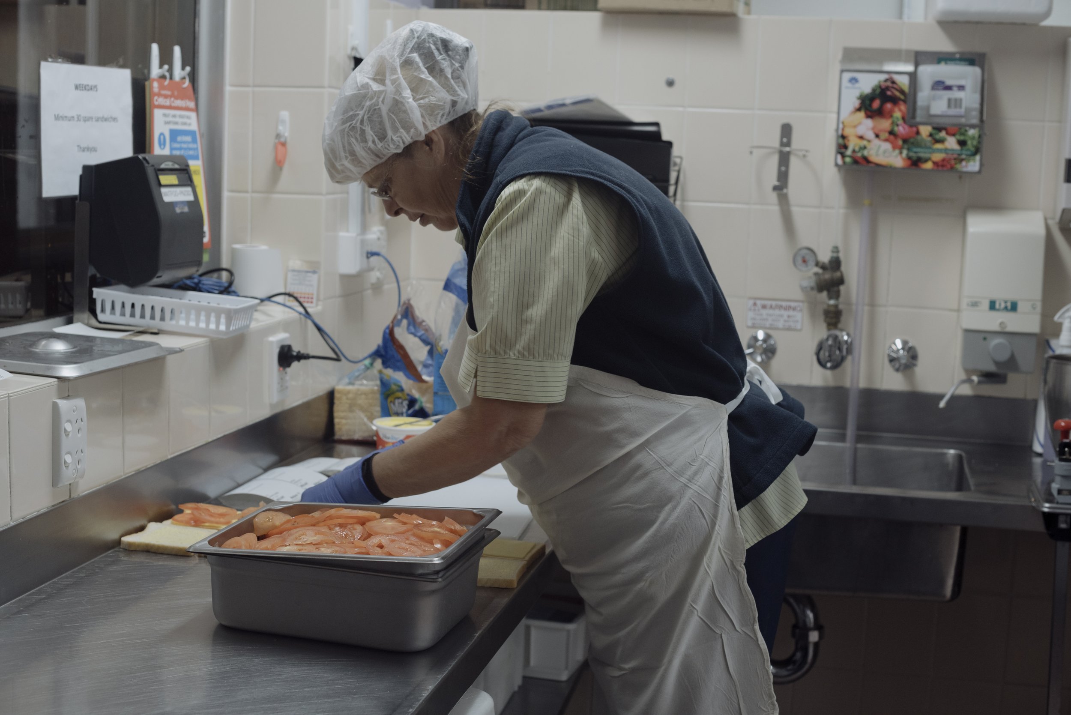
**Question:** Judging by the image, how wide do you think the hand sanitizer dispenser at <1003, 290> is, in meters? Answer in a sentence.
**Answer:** The width across the hand sanitizer dispenser at <1003, 290> works out to 0.148 m.

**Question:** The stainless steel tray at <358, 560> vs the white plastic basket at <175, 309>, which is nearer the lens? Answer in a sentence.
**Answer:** Between the stainless steel tray at <358, 560> and the white plastic basket at <175, 309>, the one more in the foreground is the stainless steel tray.

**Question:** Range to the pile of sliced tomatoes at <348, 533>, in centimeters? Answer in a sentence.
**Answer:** From the lens, the pile of sliced tomatoes at <348, 533> is about 190.1 cm away.

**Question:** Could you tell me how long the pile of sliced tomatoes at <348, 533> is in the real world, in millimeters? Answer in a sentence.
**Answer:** Measured along its longest side, the pile of sliced tomatoes at <348, 533> is about 302 mm.

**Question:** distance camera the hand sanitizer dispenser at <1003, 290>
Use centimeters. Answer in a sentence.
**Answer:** The hand sanitizer dispenser at <1003, 290> sits 287.8 cm from the camera.

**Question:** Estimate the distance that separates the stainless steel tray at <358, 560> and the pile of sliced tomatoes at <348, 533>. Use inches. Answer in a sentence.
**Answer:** The stainless steel tray at <358, 560> and the pile of sliced tomatoes at <348, 533> sit about 4.8 in from each other.

